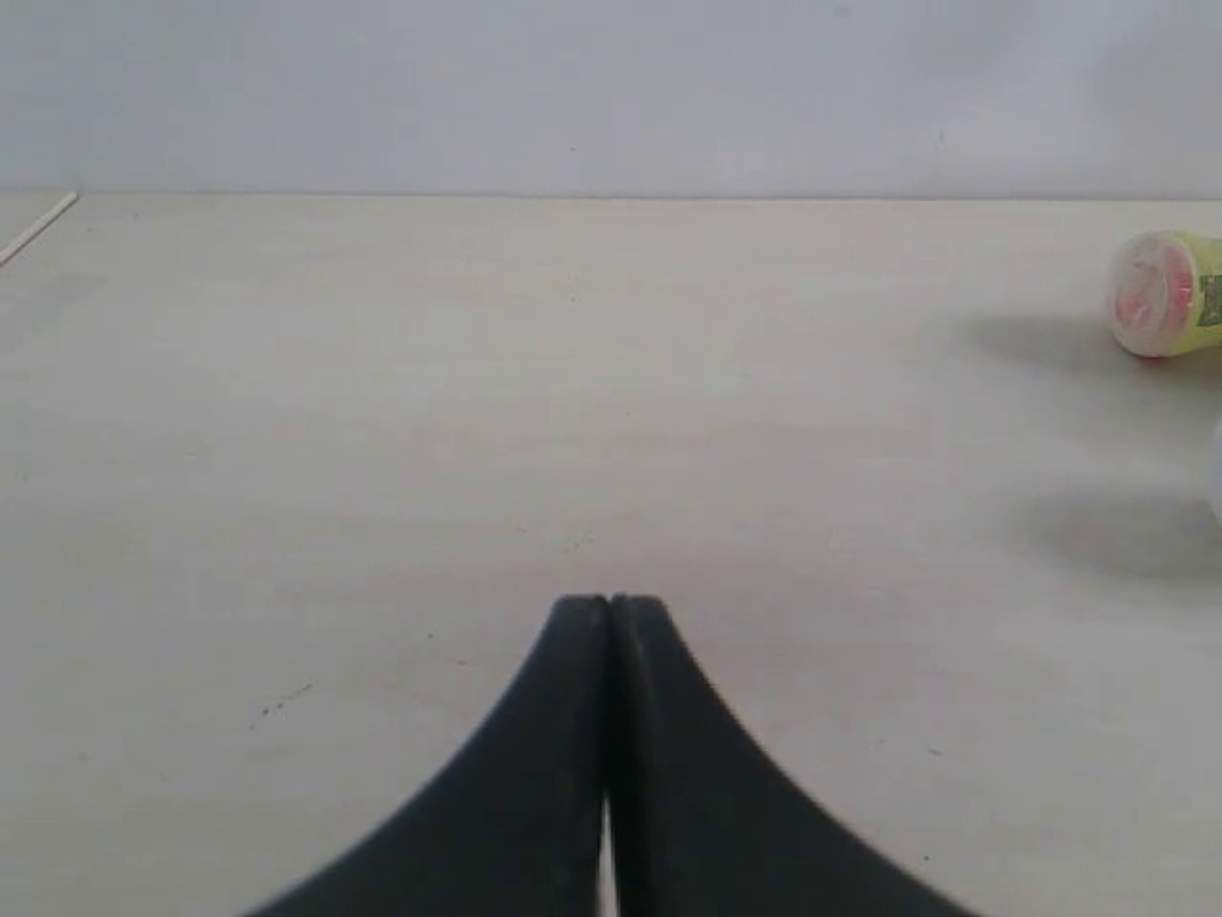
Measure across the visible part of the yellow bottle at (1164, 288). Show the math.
Real size ≈ 6.0 cm
Opposite edges: (1164, 232), (1164, 356)
Apparent size = 356 - 232 = 124 px
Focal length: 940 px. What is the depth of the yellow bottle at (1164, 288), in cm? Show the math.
Depth = focal length × real size / apparent size = 940 × 6.0 / 124 = 45.5 cm
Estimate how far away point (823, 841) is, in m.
0.068
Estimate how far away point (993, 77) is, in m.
0.618
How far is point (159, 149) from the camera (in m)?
0.658
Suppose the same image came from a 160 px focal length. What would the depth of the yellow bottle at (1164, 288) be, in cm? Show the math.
Depth = focal length × real size / apparent size = 160 × 6.0 / 124 = 7.7 cm
